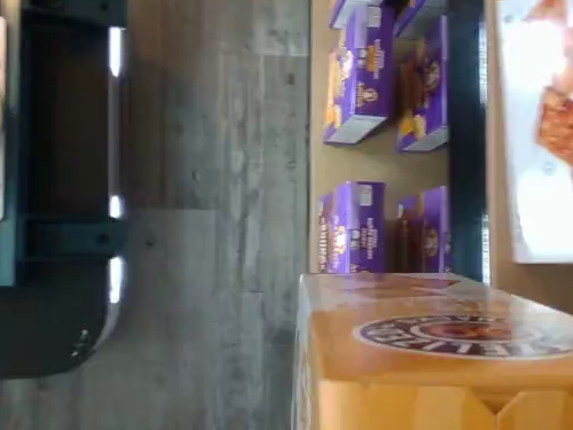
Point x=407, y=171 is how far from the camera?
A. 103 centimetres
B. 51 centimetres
A
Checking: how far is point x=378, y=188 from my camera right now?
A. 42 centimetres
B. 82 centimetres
B
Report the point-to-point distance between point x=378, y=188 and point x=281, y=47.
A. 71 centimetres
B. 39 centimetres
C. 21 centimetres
B
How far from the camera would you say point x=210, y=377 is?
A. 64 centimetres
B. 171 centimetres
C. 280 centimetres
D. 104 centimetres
D
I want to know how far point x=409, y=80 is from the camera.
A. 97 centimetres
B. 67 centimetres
A
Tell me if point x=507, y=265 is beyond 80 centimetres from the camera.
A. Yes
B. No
B
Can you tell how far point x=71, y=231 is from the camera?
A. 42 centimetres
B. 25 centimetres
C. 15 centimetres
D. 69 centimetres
D
